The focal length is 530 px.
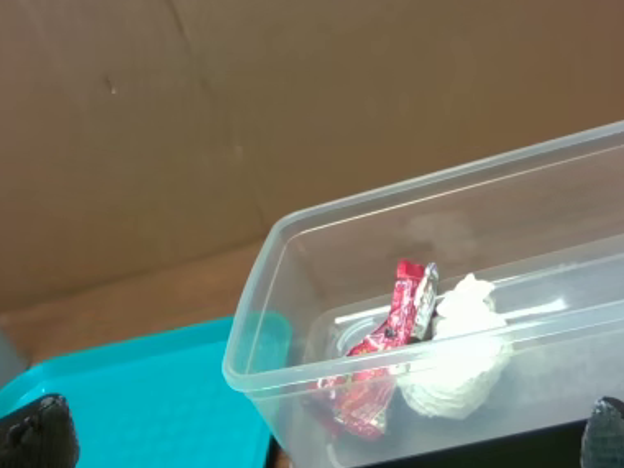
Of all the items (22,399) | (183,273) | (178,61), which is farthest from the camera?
(183,273)

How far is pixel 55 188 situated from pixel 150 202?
117 mm

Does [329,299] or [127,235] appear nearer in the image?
[329,299]

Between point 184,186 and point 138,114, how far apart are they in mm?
96

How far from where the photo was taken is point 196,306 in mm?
572

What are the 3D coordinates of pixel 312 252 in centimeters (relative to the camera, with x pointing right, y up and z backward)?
(0.1, -1.4, -40.8)

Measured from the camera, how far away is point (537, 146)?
367 mm

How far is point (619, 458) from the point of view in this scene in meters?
0.083

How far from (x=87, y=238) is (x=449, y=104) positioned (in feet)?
1.544

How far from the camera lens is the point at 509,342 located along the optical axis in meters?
0.218

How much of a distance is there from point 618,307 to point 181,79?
0.493 meters

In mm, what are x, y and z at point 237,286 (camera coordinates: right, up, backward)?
(-80, -57, -577)

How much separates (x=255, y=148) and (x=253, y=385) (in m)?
0.397

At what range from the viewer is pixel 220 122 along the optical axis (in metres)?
0.595

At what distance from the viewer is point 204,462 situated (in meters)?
0.363

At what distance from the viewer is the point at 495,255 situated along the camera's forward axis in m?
0.410

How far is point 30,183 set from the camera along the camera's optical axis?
651 mm

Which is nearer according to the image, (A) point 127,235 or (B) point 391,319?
(B) point 391,319

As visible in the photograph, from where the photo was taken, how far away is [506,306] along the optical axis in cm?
38.9

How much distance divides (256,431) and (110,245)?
40.2 cm

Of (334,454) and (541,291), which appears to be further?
(541,291)

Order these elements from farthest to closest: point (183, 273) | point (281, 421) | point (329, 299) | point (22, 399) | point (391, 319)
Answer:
point (183, 273)
point (22, 399)
point (329, 299)
point (391, 319)
point (281, 421)

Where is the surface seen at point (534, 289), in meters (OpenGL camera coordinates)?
(0.167, -0.042, -0.394)
